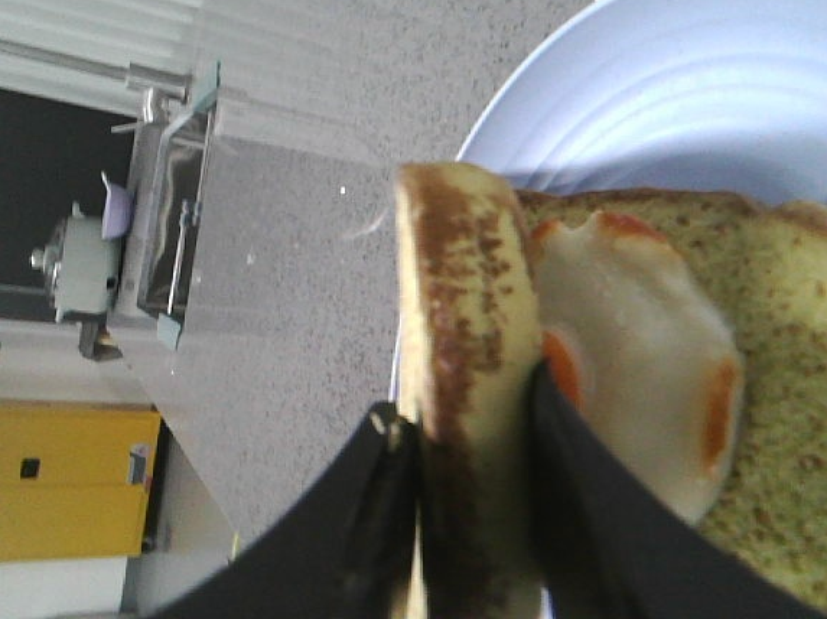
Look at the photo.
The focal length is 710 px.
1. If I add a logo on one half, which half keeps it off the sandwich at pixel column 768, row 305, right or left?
left
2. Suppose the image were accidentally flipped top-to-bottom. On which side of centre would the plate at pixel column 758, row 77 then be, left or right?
right
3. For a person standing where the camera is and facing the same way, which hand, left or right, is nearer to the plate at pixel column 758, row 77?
right
